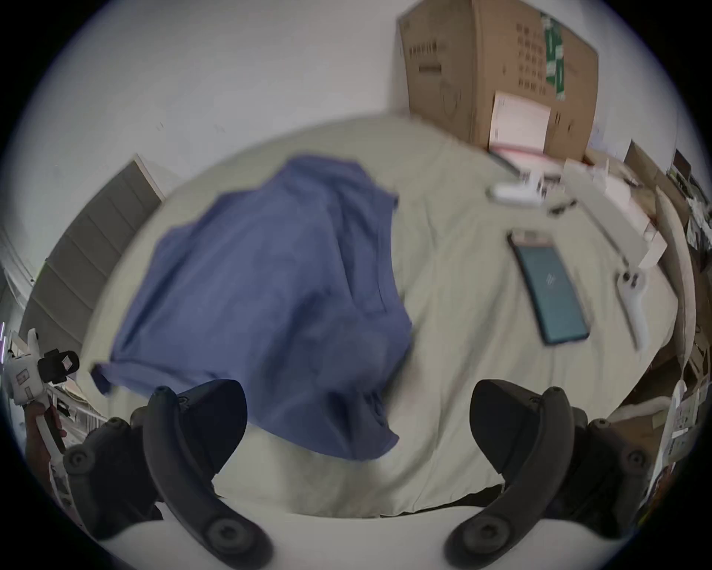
Query: Tell me the distance from the viewpoint to pixel [419, 455]. Answer in a sentence.
Result: The depth at pixel [419, 455] is 133mm.
Query: Which is nearer in depth, pixel [245, 173] or pixel [334, 439]? Answer in a sentence.
Result: Looking at pixel [245, 173] and pixel [334, 439], what sits nearer the lens is pixel [334, 439].
Query: What distance separates pixel [185, 178] from the camera? Answer in a sentence.
Result: The image puts pixel [185, 178] at a depth of 852mm.
Query: Could you tell me how far apart pixel [527, 253] and pixel [185, 178] really are? Answer in a sentence.
Result: The actual distance between pixel [527, 253] and pixel [185, 178] is close to 1485mm.
